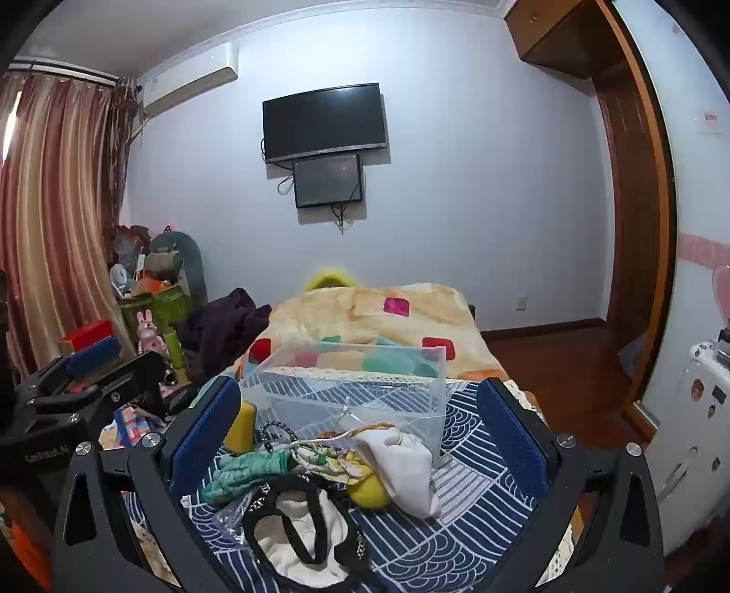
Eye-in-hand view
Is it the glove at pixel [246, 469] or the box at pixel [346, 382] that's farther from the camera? The box
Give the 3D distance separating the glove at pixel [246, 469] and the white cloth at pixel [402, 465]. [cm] Roughly 16 cm
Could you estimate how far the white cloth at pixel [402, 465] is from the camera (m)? Roughly 0.21 m
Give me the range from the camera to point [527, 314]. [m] Roughly 1.72 m
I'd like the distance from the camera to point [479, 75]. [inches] Roughly 49 in
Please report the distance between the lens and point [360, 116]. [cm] Roughly 136 cm
